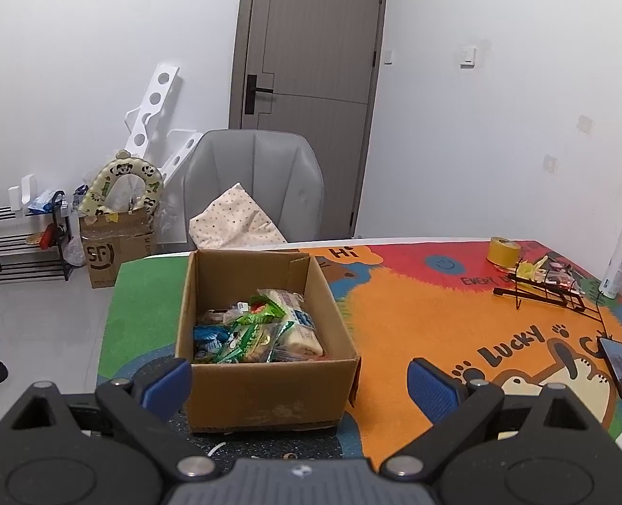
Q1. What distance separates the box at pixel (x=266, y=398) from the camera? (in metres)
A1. 0.277 metres

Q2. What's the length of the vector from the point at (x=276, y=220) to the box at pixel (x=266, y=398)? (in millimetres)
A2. 973 millimetres

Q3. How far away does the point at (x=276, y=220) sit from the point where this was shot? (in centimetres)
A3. 122.0 centimetres

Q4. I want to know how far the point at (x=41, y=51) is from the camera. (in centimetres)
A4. 127.8 centimetres

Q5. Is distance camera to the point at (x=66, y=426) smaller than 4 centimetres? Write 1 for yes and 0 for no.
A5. 0

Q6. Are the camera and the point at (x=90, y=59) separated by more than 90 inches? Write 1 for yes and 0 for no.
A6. 0

